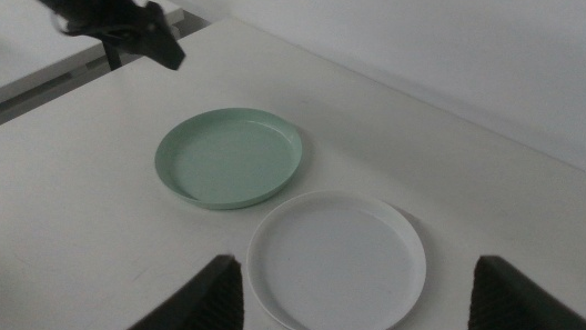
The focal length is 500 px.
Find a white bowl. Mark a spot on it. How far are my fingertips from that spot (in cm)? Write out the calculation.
Where the fingertips would meet: pixel (357, 292), depth ≈ 11.9 cm
White bowl: pixel (336, 263), depth ≈ 54.1 cm
Forward = object depth − fingertip depth = 54.1 − 11.9 = 42.2 cm
Right of the fingertips ≈ 0.4 cm
Down from the fingertips ≈ 8.3 cm
Distance = √(forward² + right² + down²) = √(42.2² + 0.4² + 8.3²) = 43.0 cm
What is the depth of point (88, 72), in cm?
87.8
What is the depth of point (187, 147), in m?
0.675
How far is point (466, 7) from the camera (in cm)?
63.7
